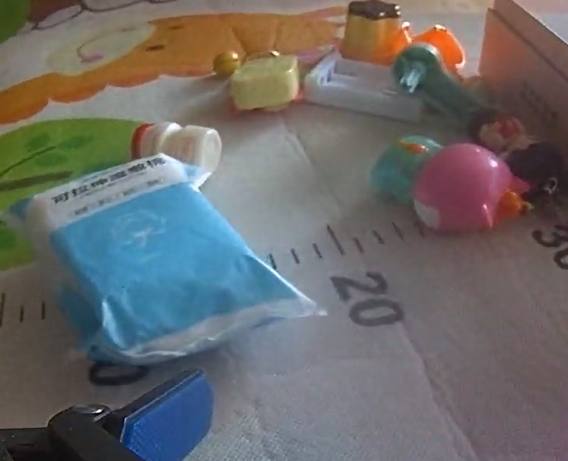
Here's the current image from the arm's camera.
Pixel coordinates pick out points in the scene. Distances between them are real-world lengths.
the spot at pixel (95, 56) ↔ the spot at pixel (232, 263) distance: 327 mm
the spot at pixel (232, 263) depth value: 189 mm
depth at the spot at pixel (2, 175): 307 mm
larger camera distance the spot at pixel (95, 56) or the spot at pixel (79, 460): the spot at pixel (95, 56)
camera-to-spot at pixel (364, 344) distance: 208 mm
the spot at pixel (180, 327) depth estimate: 177 mm
